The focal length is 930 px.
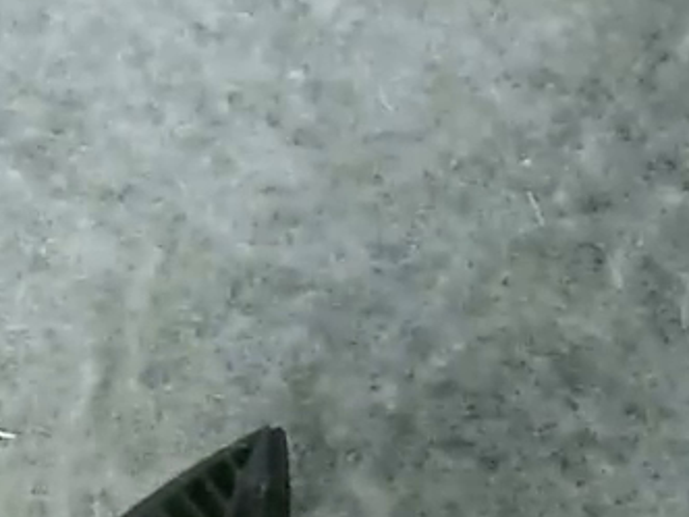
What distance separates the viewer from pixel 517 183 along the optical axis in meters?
0.152

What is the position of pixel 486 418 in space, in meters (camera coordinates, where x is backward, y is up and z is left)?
(-0.143, -0.025, -0.022)

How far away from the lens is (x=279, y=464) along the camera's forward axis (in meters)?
0.120

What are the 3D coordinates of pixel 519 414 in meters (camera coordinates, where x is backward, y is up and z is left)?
(-0.144, -0.024, -0.027)

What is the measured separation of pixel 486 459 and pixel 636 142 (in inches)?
2.29

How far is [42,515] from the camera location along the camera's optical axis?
13.8 centimetres

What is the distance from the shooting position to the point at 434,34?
15.8 cm

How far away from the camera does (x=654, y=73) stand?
15.8 centimetres

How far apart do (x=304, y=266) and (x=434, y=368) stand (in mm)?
26

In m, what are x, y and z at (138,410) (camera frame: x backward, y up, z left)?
(-0.142, -0.023, 0.031)

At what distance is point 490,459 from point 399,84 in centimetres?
6.3

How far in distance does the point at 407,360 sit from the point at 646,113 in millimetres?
58

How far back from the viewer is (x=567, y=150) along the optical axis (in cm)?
15.4

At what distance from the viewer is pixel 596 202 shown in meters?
0.152

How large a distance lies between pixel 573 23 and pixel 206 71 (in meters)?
0.062

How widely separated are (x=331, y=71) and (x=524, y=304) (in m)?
0.049

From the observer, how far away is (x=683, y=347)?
14.7 cm

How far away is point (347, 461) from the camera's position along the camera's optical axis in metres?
0.141
